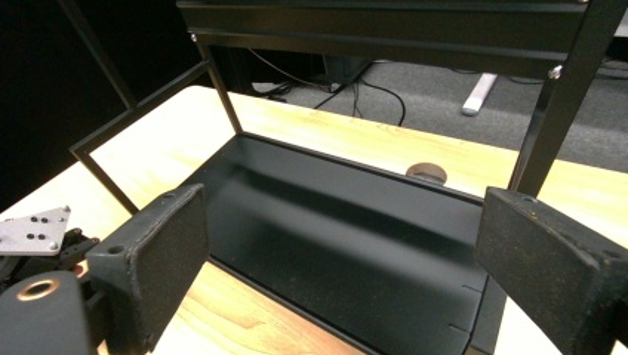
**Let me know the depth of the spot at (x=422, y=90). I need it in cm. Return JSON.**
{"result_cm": 162.8}

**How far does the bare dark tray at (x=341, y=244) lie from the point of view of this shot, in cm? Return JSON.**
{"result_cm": 31.5}

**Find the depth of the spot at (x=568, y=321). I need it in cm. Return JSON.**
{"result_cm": 6.5}

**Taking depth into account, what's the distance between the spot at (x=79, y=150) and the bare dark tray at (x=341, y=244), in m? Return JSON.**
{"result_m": 0.272}

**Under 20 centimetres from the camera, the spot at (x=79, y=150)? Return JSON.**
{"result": false}

